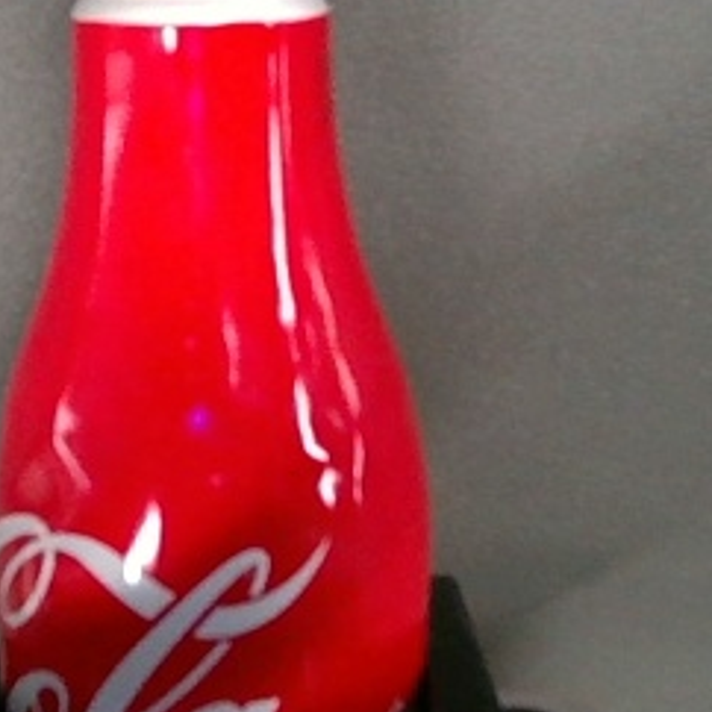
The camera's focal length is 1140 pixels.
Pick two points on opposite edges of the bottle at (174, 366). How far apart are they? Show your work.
Physical span: about 4.0 cm
Endpoints: (19, 366), (398, 366)
Span in the image = 398 - 19 = 379 px
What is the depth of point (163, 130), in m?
0.109
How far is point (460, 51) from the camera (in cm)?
15.1
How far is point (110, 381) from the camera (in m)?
0.109
